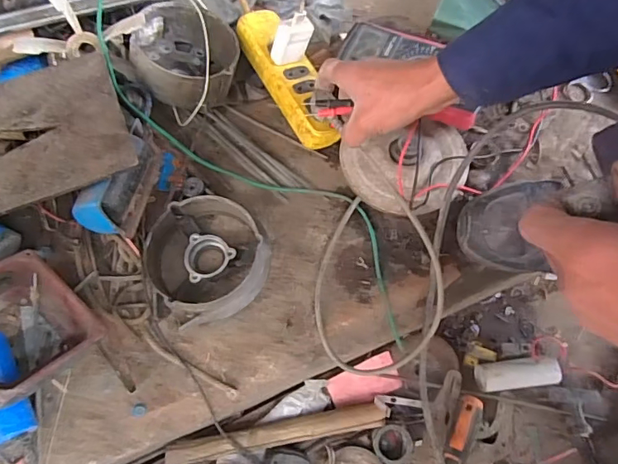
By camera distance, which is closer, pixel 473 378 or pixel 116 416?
pixel 116 416

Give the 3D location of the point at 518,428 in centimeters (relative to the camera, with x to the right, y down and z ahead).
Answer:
(26.8, 25.3, 62.6)

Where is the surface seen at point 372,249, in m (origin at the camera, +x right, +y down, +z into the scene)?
(0.071, 0.020, 0.540)

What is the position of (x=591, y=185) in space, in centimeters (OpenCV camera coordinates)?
(16.4, -2.7, 28.6)

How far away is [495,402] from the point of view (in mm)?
627

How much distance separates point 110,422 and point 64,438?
0.141ft

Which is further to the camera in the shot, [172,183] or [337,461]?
[337,461]

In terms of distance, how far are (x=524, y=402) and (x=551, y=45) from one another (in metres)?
0.458

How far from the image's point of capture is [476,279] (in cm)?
57.6

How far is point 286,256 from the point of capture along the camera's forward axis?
52.0 centimetres

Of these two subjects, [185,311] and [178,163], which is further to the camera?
[178,163]

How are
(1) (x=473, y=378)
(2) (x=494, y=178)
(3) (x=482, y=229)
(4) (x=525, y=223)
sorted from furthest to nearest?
(1) (x=473, y=378)
(2) (x=494, y=178)
(3) (x=482, y=229)
(4) (x=525, y=223)

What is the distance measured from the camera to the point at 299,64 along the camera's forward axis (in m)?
0.565

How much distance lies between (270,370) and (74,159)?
0.288 metres

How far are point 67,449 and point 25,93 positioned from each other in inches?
14.22

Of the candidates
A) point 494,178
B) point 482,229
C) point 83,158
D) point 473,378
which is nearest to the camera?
point 83,158

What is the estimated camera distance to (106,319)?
470mm

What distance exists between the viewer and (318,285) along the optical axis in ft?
1.702

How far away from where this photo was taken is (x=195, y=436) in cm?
55.1

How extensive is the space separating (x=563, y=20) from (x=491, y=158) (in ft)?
0.742

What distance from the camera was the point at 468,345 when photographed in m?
0.650

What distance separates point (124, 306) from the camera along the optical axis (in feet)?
1.555

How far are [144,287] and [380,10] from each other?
0.486 meters
